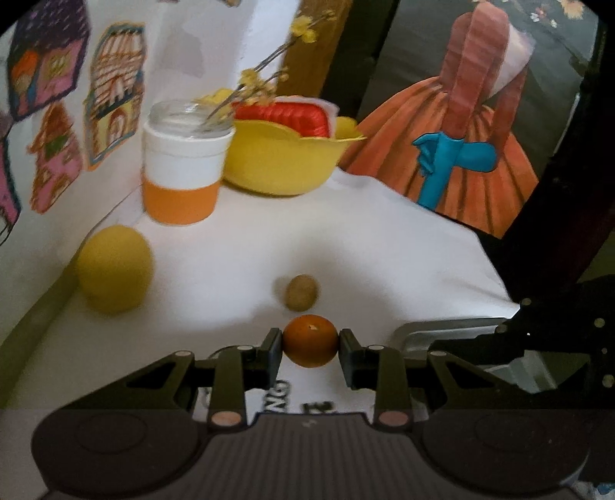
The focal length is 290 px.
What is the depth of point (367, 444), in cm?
4.9
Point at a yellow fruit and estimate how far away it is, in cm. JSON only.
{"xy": [116, 259], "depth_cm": 14.7}
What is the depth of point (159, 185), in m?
0.222
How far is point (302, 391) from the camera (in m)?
0.174
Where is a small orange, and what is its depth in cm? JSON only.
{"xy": [310, 340], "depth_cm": 15.0}
